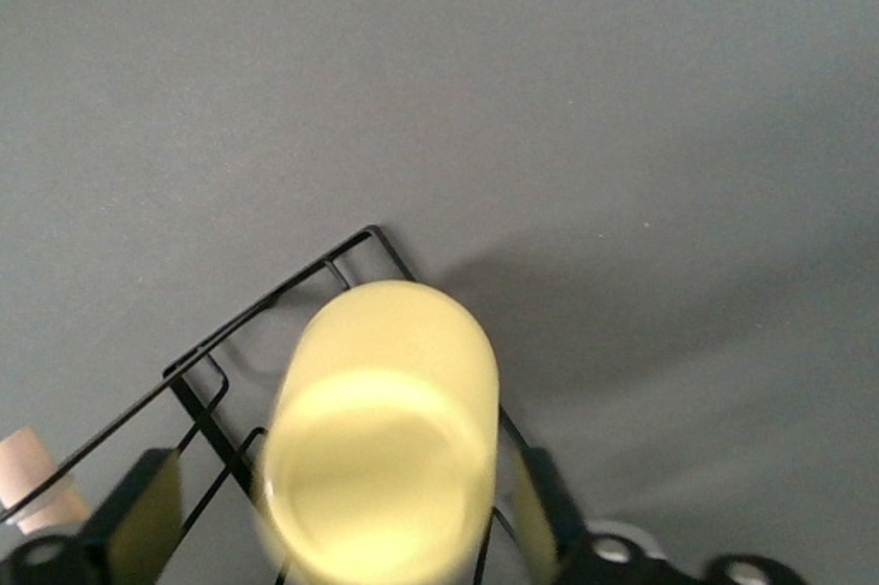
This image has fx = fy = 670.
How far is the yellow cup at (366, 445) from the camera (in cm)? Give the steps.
True size: about 5.9 cm
Edge pixels: (266, 440), (494, 452)
Apparent size = sqrt((494 - 266)^2 + (452 - 440)^2) = 228 px
Distance from the camera = focal length * true size / apparent size = 670 * 5.9 / 228 = 17.3 cm
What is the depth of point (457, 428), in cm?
16.4
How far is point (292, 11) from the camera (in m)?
0.299
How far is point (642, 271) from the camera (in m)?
0.293
